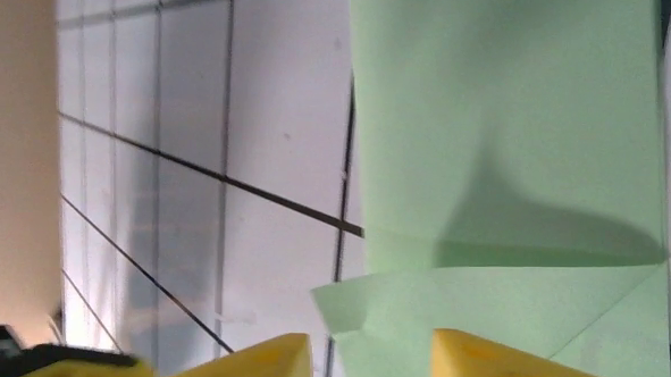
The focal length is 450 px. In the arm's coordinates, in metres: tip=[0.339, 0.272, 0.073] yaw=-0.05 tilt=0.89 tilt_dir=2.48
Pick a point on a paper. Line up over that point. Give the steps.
Paper: at (504, 34)
Going straight down, the gripper lands at: (508, 302)
Gap right in the picture ≈ 0.003 m
Gap up in the picture ≈ 0.078 m
Picture right, in the arm's axes = (cos(yaw), sin(yaw)) = (cos(-0.05), sin(-0.05)) = (0.999, -0.050)
Picture up, in the arm's axes = (-sin(yaw), cos(yaw)) = (0.050, 0.999)
Move = gap right × picture right + gap up × picture up = 0.003 × (0.999, -0.050) + 0.078 × (0.050, 0.999) = (0.007, 0.078) m
New position = tip + move = (0.339, 0.272) + (0.007, 0.078) = (0.346, 0.350) m
Length of the move = √(0.007² + 0.078²) = 0.078 m
Lined up before moving (within 0.02 m)? 0.078 ≥ 0.02, so no
